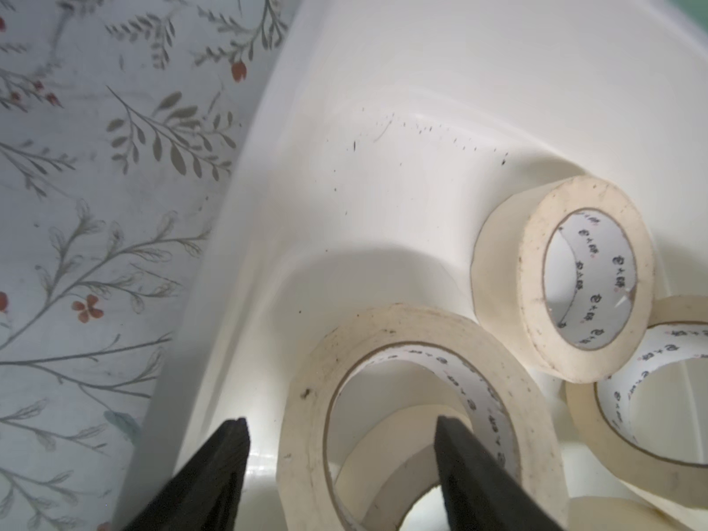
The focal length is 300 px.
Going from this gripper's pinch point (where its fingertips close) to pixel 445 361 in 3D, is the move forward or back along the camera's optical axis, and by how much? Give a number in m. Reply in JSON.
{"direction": "forward", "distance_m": 0.053}

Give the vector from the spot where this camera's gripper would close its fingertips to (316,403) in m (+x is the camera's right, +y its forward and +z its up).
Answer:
(-0.011, 0.030, -0.004)

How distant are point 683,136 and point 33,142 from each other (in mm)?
335

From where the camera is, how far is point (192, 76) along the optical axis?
5.92 inches

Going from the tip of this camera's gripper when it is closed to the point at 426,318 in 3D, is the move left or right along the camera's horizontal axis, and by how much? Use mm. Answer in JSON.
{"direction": "right", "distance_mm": 38}

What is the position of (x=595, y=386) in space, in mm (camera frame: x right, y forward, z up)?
(163, 212, -77)

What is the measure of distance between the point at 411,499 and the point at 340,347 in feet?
0.255

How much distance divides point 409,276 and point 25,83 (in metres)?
0.212

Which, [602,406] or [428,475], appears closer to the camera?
[428,475]

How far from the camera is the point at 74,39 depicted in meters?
0.133

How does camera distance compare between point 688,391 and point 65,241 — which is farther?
point 688,391

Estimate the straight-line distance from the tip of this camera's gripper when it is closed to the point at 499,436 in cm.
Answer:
8.3

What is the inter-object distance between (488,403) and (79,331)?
19.3 cm

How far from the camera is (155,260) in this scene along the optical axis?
144mm

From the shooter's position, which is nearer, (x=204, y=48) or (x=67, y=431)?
(x=67, y=431)

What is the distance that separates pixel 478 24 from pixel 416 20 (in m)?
0.029

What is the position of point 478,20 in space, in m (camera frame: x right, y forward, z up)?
(0.055, 0.135, 0.102)

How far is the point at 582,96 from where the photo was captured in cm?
16.9

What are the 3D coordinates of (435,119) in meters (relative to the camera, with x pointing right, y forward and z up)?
(0.050, 0.190, 0.086)

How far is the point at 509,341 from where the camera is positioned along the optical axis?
0.187 m

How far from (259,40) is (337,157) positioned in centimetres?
7.3

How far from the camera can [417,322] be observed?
0.457 ft

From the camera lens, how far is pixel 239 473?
3.46 inches

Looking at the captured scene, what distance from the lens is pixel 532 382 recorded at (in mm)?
137

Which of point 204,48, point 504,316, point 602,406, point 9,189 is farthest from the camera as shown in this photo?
point 602,406

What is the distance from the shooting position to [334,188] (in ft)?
0.568

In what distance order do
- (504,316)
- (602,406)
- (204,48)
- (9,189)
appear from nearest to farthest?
(9,189) → (204,48) → (504,316) → (602,406)
